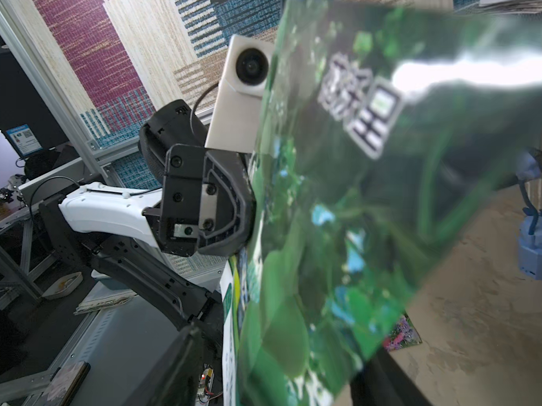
- the spot at <206, 196> depth (from camera) (millimeters): 169
- additional distance the spot at <217, 223> beyond the spot at <236, 250> (millimeters): 23
- distance from camera to the spot at <246, 126> (millimeters): 182
